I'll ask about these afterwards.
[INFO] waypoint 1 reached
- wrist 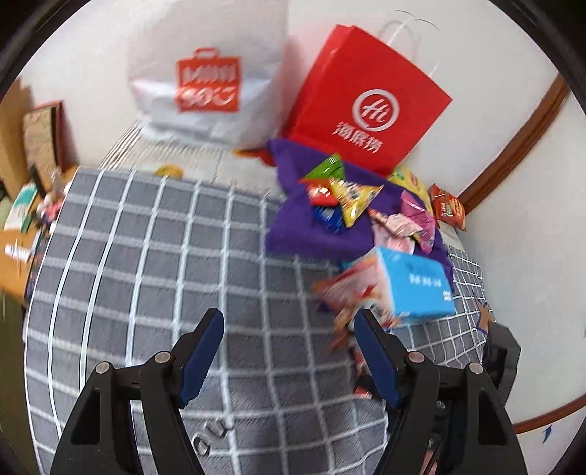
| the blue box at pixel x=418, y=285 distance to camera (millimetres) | 243 |
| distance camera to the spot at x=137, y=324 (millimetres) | 157 |
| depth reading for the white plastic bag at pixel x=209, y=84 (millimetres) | 221 |
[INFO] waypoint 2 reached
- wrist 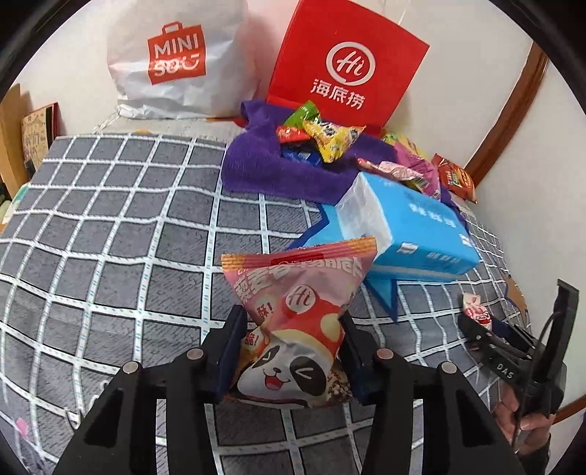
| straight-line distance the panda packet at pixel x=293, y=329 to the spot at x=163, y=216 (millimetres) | 142 |
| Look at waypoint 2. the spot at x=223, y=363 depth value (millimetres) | 74 |
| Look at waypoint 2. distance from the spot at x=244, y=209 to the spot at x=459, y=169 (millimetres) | 676 |
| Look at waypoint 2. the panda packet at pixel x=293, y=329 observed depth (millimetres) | 84 |
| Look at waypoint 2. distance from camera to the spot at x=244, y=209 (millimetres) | 196 |
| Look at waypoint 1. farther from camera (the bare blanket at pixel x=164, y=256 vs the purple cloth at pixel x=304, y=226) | purple cloth |
